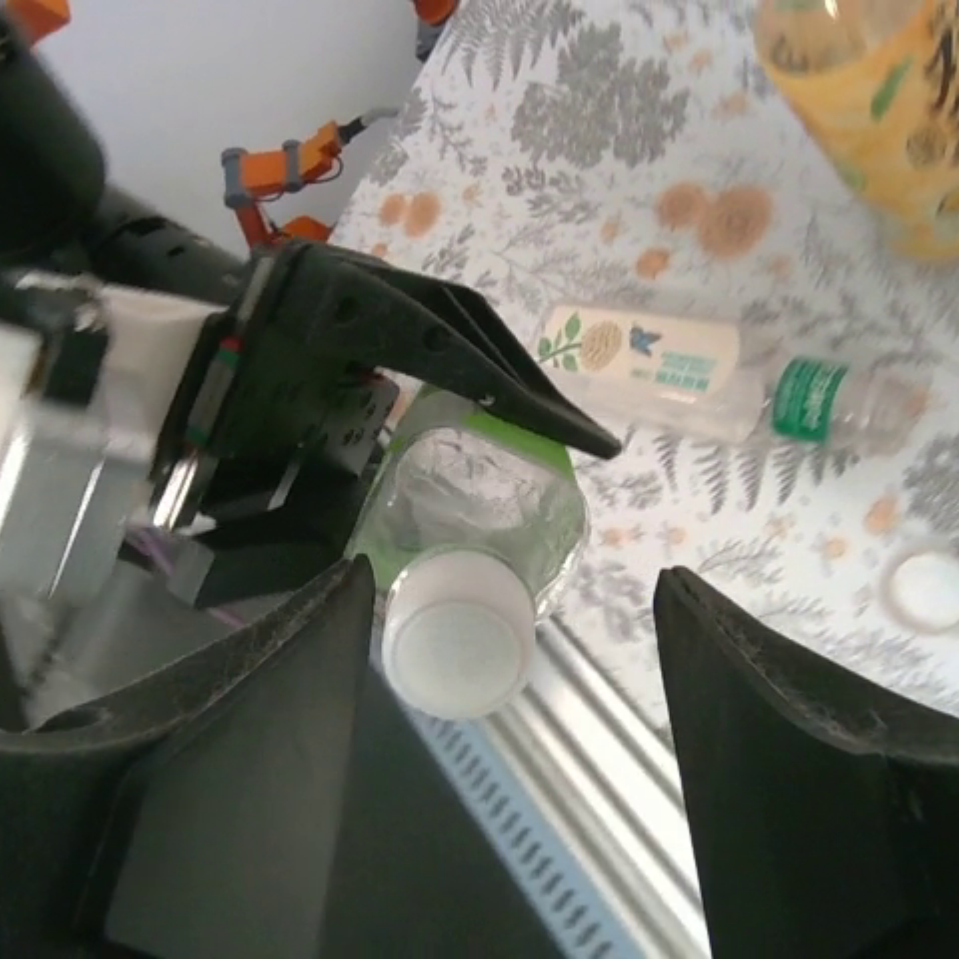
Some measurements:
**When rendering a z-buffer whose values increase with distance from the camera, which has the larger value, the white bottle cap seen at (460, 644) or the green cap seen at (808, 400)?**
the green cap

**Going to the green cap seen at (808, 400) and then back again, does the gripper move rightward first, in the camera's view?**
yes

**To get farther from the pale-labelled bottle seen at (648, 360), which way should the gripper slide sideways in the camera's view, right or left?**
left

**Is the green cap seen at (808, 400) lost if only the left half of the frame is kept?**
yes

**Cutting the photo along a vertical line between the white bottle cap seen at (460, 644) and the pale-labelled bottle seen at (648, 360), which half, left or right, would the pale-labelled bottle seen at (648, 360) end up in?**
right

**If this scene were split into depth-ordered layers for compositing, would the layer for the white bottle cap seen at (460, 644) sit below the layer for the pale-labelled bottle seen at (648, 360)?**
no

